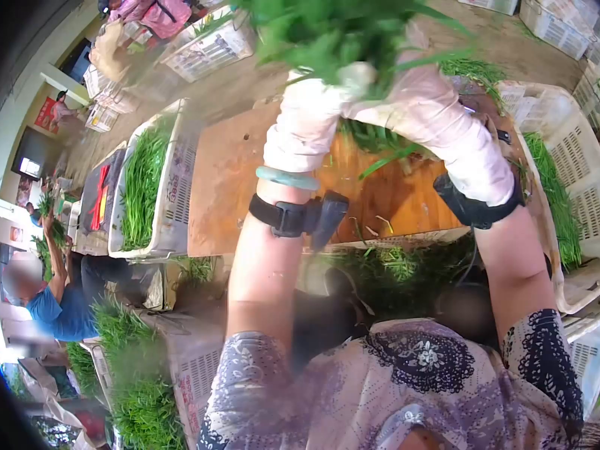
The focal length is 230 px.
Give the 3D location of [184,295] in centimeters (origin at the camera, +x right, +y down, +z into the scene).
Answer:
(-56.0, 33.2, 97.6)

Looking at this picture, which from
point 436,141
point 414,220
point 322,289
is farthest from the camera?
point 322,289

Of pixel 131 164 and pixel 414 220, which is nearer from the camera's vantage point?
pixel 414 220

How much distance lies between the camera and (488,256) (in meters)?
0.198

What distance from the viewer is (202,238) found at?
0.557 metres

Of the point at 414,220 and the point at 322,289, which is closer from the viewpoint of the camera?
the point at 414,220

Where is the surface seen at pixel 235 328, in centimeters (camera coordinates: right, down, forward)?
(-7.9, 12.2, 24.8)

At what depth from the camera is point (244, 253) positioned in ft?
0.809

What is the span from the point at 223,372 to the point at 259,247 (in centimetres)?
13.9

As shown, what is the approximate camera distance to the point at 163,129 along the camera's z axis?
82.5 centimetres

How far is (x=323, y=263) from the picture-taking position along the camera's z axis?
2.623 ft

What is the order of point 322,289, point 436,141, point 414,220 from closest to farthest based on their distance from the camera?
point 436,141, point 414,220, point 322,289

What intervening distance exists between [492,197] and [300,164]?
0.607 feet

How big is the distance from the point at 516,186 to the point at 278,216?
0.241 m

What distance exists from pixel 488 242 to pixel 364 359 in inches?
7.52

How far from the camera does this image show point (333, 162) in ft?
1.546

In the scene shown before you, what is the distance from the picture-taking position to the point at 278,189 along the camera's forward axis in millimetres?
226

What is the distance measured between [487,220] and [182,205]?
0.928 metres

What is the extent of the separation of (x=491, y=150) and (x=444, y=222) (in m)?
0.260

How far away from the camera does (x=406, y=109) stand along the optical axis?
154mm

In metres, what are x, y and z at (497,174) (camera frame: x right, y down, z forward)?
(0.171, -0.046, 0.144)

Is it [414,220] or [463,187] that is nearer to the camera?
[463,187]

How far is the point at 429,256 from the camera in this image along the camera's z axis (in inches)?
24.91
